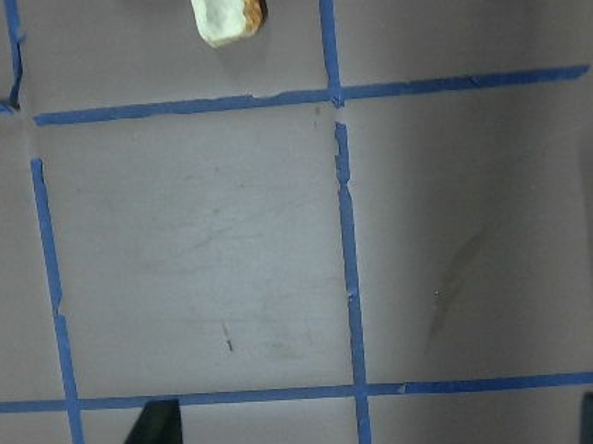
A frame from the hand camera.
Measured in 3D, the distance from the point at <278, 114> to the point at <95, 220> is 7 in.
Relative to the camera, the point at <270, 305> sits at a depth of 21 in.
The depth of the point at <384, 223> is 20 in.
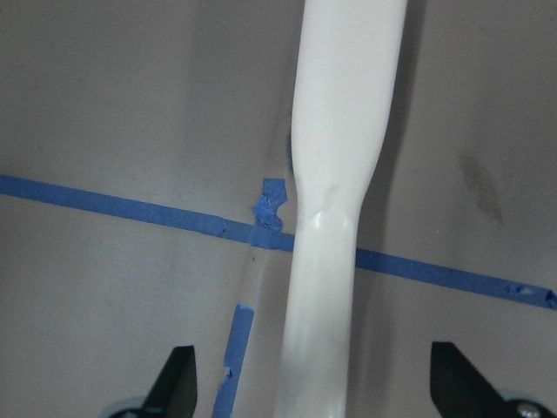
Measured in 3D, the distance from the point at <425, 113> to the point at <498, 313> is 4 in.
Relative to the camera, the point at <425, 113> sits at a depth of 8 in.
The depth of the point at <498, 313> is 8 in.
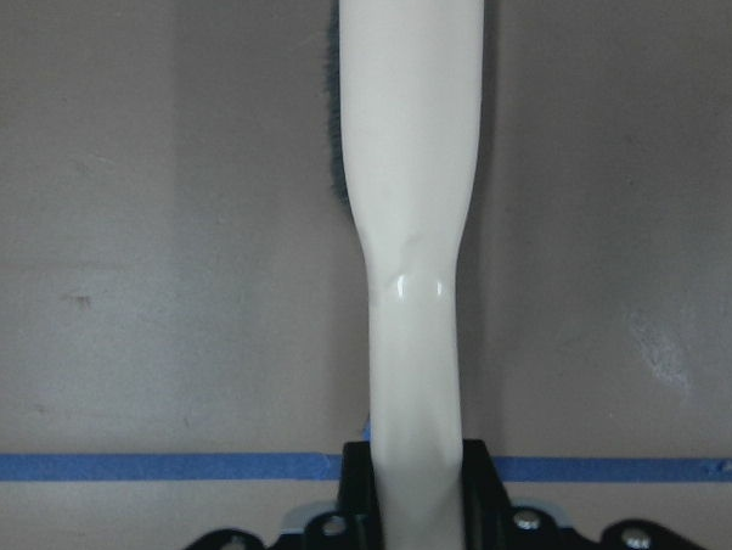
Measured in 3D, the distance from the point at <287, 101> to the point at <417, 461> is 5 in.
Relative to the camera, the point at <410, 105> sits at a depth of 6 in.
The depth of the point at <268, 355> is 8 in.
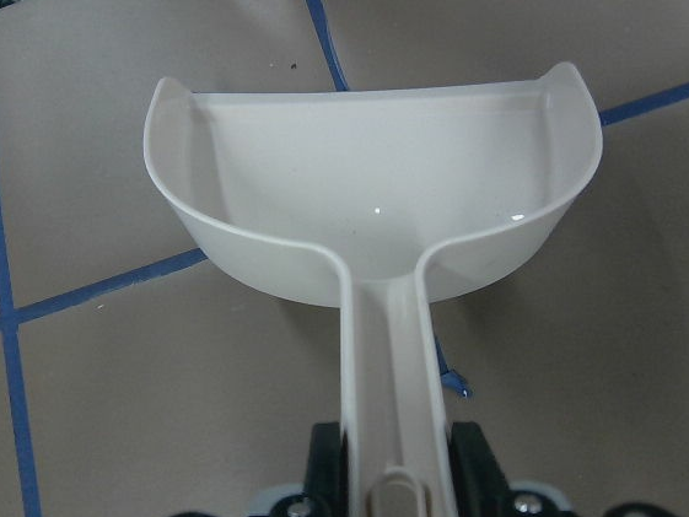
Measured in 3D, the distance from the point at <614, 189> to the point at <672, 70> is 4 in.
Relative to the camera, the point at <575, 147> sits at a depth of 10 in.
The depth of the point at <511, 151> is 11 in.
